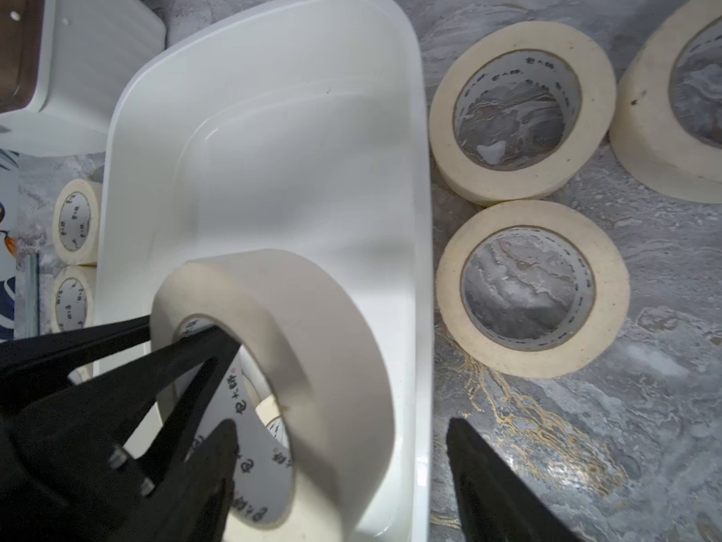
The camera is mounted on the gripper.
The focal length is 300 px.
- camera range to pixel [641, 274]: 22.5 cm.
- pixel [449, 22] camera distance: 27.4 cm.
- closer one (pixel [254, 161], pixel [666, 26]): Pixel [666, 26].
